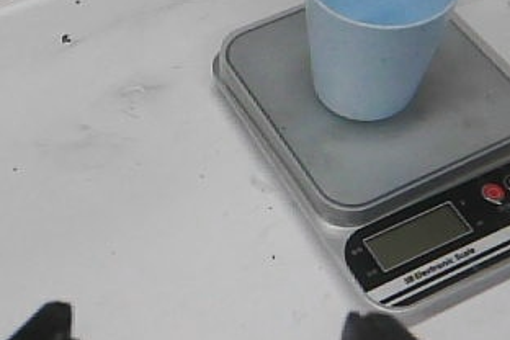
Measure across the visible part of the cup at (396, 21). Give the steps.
Actual size ≈ 6.6 cm
Endpoints: (306, 21), (447, 21)
Apparent size = 447 − 306 = 141 px
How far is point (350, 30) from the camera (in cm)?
37.0
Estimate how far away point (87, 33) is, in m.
0.539
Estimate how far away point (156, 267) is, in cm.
43.3
